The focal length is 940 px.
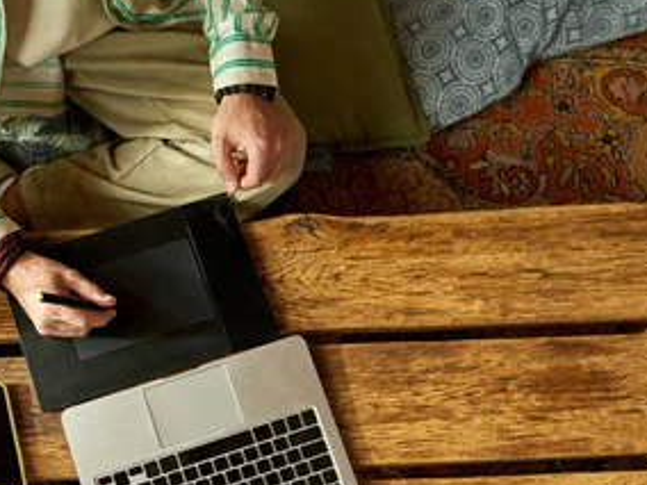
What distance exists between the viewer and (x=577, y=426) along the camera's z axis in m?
1.09

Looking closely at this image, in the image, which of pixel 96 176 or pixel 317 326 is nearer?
pixel 317 326

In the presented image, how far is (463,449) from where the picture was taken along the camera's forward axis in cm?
108

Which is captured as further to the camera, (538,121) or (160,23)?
(538,121)

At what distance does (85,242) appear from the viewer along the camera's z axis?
108cm

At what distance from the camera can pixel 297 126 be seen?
1.22m

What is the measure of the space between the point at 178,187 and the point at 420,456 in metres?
0.48

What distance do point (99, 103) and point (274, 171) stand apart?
0.31 meters

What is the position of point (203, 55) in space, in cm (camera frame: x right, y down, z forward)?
(-16, -25, 128)

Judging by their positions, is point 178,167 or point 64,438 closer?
point 64,438

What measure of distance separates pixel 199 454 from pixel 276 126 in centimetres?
40

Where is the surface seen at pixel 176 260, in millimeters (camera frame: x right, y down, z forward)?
(-172, 21, 1086)

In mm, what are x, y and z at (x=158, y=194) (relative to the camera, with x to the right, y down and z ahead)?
(-227, -66, 1277)

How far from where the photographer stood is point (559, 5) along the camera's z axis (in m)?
1.64

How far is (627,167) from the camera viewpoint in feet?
5.39

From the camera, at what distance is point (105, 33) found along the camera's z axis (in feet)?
4.01

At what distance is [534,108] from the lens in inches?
65.1

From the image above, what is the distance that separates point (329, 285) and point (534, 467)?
1.78 ft

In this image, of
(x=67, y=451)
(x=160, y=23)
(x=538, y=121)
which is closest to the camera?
(x=67, y=451)

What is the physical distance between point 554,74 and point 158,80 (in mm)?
740

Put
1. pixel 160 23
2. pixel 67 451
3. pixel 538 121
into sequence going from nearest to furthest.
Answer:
pixel 67 451 → pixel 160 23 → pixel 538 121

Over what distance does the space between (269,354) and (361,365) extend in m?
0.11

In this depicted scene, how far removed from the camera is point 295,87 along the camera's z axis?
1493mm
